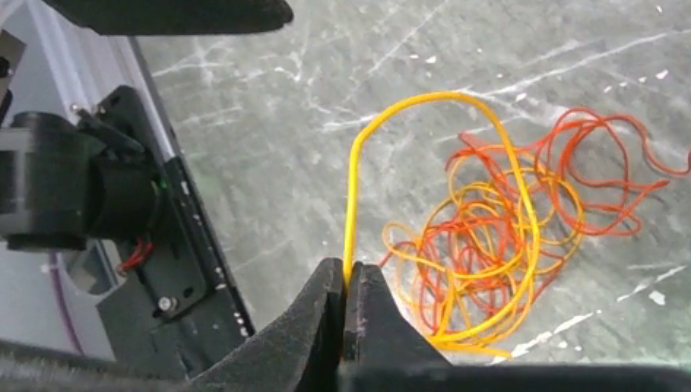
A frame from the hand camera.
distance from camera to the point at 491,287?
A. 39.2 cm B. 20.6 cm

A. 39.2 cm

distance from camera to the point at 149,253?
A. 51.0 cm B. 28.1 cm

A. 51.0 cm

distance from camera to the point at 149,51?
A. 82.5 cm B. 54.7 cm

B. 54.7 cm

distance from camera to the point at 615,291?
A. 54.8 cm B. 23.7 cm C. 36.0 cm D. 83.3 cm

C. 36.0 cm

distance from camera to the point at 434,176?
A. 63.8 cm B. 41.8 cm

B. 41.8 cm

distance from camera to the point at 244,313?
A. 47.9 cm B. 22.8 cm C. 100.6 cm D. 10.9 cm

A. 47.9 cm

